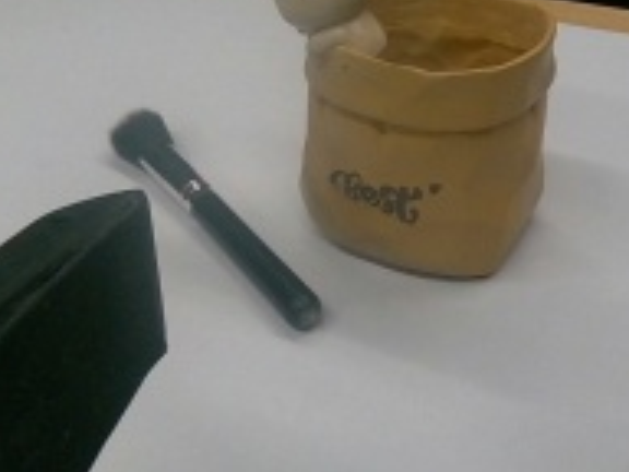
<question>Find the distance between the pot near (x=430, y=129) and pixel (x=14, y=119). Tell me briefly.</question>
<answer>approx 0.235 m</answer>
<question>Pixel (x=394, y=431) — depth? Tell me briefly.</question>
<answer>Maybe 0.193 m.</answer>
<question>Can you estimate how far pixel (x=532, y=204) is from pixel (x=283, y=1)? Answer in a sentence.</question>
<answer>I'd say 0.106 m.</answer>
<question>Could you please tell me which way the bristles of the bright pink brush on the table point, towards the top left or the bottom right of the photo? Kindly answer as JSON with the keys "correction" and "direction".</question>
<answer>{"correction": "The brush is dark, not bright pink.", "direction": "top left"}</answer>
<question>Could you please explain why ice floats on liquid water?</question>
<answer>Ice floats because it is less dense than liquid water.</answer>
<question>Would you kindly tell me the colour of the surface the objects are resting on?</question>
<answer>Pale grey or white.</answer>
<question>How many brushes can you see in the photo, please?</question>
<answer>Just one brush.</answer>
